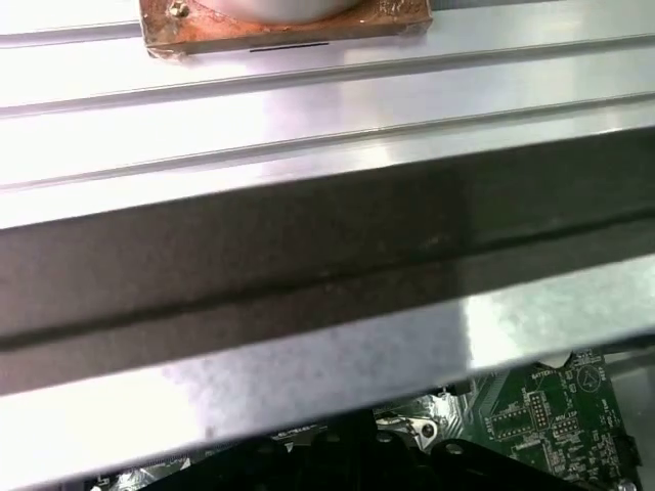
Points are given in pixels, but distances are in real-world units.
Could you work out the distance between the spot at (67, 109) and the spot at (505, 382)? A rough figure will do. 248 mm
Which lies at a shorter distance from the camera: the spot at (116, 74) or the spot at (552, 79)? the spot at (116, 74)
what is distance of the spot at (599, 378) to the camera
A rough figure will do. 194 mm
